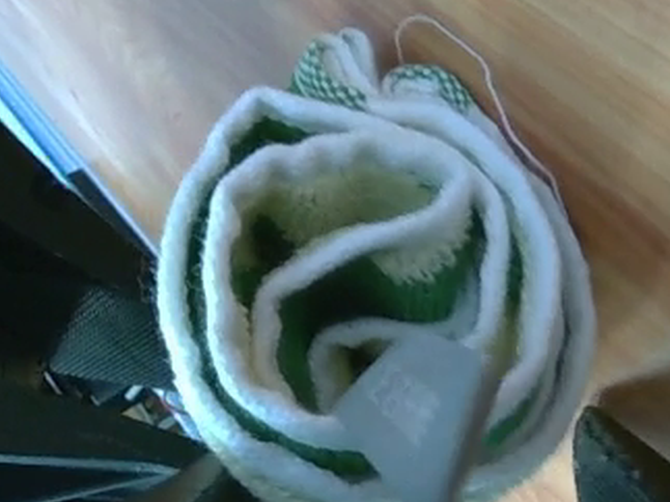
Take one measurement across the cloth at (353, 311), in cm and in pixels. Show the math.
Actual span ≈ 5.6 cm
Edge pixels: (203, 436), (524, 170)
Span in pixels = sqrt((524 - 203)^2 + (436 - 170)^2) = 417 px
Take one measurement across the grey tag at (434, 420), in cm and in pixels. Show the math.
Actual span ≈ 1.8 cm
Edge pixels: (381, 474), (488, 367)
Span in pixels = sqrt((488 - 381)^2 + (474 - 367)^2) = 151 px
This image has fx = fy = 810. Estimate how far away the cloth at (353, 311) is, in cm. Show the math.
Depth = focal length * actual span / span in pixels = 810 * 5.6 / 417 = 10.9 cm
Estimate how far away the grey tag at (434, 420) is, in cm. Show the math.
Depth = focal length * actual span / span in pixels = 810 * 1.8 / 151 = 9.7 cm
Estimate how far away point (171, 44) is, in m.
0.23
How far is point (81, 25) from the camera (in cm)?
30.0
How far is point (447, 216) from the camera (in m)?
0.11
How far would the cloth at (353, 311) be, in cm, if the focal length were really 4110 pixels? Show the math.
Depth = focal length * actual span / span in pixels = 4110 * 5.6 / 417 = 55.2 cm
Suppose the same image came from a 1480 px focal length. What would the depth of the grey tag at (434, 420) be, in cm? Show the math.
Depth = focal length * actual span / span in pixels = 1480 * 1.8 / 151 = 17.6 cm
